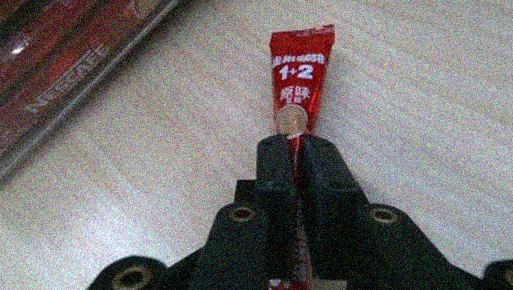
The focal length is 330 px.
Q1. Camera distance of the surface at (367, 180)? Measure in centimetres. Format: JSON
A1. {"value_cm": 12.5}

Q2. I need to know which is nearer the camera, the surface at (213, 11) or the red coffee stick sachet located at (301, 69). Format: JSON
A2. {"value": "red coffee stick sachet located at (301, 69)"}

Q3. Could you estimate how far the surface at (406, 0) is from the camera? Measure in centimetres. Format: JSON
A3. {"value_cm": 16.2}

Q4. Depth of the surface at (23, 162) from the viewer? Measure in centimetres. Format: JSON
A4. {"value_cm": 14.2}

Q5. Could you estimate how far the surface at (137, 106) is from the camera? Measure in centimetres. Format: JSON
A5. {"value_cm": 14.9}

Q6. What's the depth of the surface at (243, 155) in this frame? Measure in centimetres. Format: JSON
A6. {"value_cm": 13.4}

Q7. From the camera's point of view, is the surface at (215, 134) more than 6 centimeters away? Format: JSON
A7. {"value": true}

